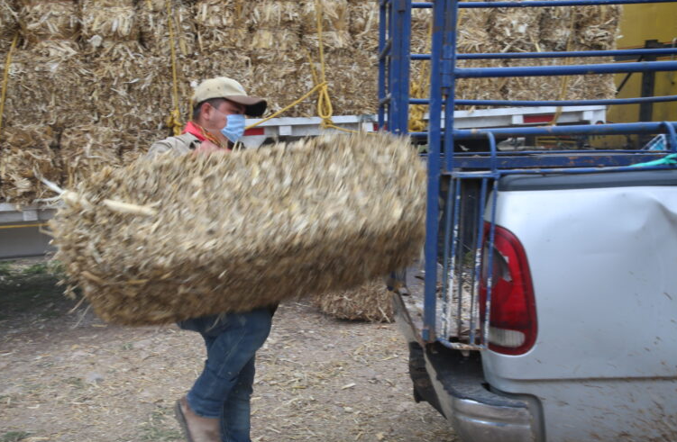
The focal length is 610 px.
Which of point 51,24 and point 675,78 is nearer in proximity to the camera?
point 51,24

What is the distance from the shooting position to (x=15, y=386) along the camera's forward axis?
4.21m

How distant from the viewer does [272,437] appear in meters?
3.57

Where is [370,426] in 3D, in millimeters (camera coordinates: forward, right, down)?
(3701, 196, 1238)

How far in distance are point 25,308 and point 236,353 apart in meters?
4.10

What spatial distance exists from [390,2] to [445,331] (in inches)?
73.9

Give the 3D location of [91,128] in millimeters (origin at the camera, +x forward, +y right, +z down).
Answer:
(5268, -2117, -796)

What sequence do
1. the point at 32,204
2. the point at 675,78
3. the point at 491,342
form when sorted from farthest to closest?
the point at 675,78 → the point at 32,204 → the point at 491,342

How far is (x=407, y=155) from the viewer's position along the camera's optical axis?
2.48 meters

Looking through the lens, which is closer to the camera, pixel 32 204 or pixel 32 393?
pixel 32 393

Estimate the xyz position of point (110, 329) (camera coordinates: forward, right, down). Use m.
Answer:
(5.28, -1.96, 0.94)

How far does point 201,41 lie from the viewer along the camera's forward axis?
216 inches

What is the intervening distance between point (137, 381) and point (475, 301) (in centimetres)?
287

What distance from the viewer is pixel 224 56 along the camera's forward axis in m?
5.56

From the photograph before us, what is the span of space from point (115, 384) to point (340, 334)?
71.8 inches

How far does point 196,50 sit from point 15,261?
396 centimetres

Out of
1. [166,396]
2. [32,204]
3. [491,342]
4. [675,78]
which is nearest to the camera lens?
[491,342]

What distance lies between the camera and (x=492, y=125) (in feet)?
19.9

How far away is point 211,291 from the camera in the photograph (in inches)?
87.7

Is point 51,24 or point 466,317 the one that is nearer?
point 466,317

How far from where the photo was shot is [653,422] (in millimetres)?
2174

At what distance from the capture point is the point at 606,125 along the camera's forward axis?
7.61ft

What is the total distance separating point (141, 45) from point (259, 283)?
396 centimetres
